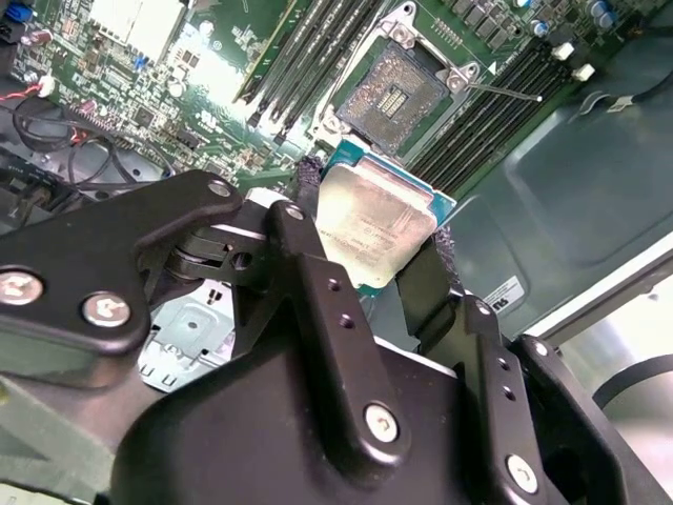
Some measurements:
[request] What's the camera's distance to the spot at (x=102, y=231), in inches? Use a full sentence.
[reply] The distance between the camera and the spot at (x=102, y=231) comes out to 3 in.
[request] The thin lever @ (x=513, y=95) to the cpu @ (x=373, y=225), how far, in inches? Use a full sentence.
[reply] A straight line from the thin lever @ (x=513, y=95) to the cpu @ (x=373, y=225) would be 7 in long.
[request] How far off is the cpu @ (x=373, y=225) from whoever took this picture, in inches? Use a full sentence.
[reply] The depth of the cpu @ (x=373, y=225) is 6 in.
